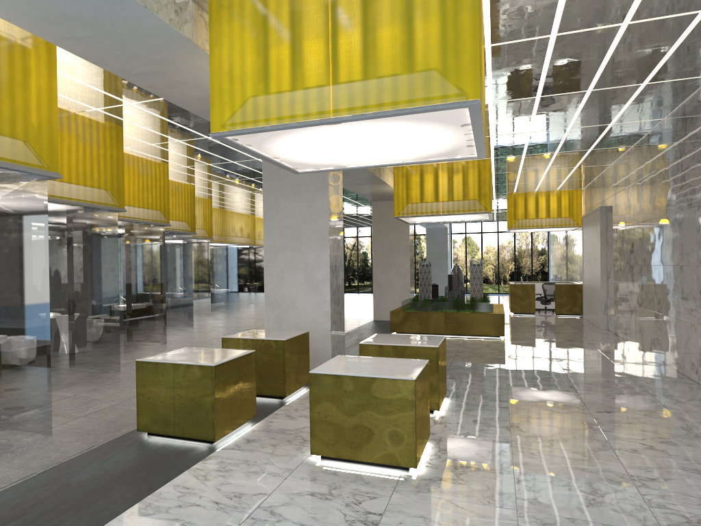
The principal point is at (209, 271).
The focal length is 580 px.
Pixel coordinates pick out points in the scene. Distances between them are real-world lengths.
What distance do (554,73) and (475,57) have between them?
5.91m

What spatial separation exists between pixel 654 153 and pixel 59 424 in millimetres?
15898

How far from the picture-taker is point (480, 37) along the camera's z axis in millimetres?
6638

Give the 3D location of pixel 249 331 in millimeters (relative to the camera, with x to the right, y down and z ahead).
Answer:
(839, 1234, 12033)

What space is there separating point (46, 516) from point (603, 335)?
67.6 feet

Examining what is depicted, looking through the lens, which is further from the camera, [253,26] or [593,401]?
[593,401]

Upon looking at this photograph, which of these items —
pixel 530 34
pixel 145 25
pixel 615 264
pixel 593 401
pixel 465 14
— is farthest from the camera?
pixel 615 264

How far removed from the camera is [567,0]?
7.59m

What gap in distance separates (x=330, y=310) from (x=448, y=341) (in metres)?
7.45

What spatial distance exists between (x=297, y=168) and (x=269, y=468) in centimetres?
501

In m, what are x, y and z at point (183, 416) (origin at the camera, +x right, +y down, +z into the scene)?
(-0.37, 2.04, 8.24)

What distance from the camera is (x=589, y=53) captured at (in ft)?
31.3

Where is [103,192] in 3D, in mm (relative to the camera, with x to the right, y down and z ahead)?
(-2405, -1807, 13353)

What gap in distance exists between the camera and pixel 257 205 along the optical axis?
32331mm

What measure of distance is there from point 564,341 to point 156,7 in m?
17.5

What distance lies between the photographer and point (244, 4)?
23.3ft

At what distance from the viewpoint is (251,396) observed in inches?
362

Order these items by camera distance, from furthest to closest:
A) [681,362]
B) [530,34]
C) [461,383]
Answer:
1. [681,362]
2. [461,383]
3. [530,34]

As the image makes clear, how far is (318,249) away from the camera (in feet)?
44.4

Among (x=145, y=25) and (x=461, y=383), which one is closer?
(x=145, y=25)

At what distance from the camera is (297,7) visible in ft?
22.3

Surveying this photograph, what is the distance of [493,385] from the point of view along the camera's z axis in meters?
11.9

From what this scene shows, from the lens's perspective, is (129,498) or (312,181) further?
(312,181)
